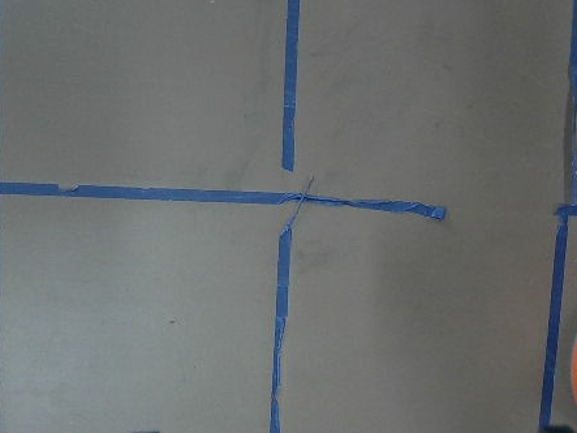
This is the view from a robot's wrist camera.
| measured depth of pixel (481, 424) (centimeters) | 53.0 |
| camera range to pixel (67, 416) (centimeters) | 52.3 |
| pixel (108, 374) depth (from camera) (centimeters) | 52.1 |
| depth at pixel (496, 145) (centimeters) | 51.3 |
| camera-to-pixel (292, 178) distance (centimeters) | 51.2 |
| Euclidean pixel (108, 374)–pixel (20, 65) (centimeters) | 26.8 |
| lens-to-pixel (128, 58) distance (centimeters) | 50.2 |
| pixel (20, 65) distance from viewpoint (centimeters) | 50.0 |
